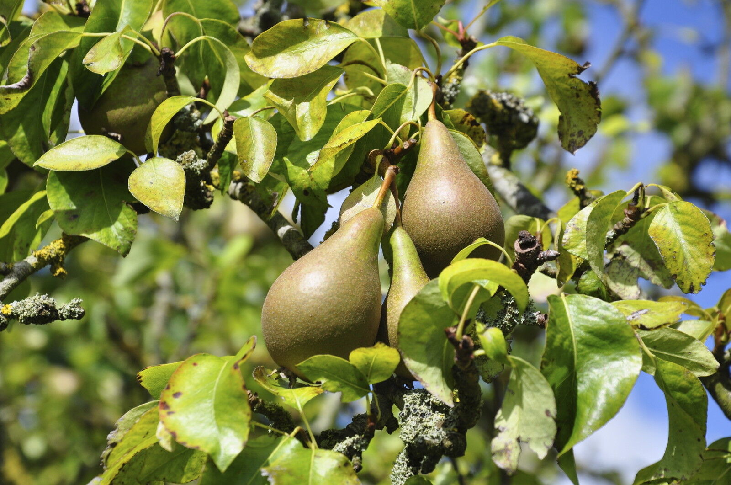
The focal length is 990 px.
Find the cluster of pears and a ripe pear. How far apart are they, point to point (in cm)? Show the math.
Cluster of pears: pixel (352, 261), depth ≈ 55.4 cm
Ripe pear: pixel (327, 295), depth ≈ 53.8 cm
Offset across the image ≈ 2.2 cm
Depth offset = 55.4 - 53.8 = 1.6 cm
Straight-line distance = √(offset across the image² + depth offset²) = √(2.2² + 1.6²) = 2.7 cm
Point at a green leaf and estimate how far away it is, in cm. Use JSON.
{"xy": [588, 364], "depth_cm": 52.0}
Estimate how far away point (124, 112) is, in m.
0.667
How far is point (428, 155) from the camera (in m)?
0.595
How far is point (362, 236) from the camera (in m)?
0.560
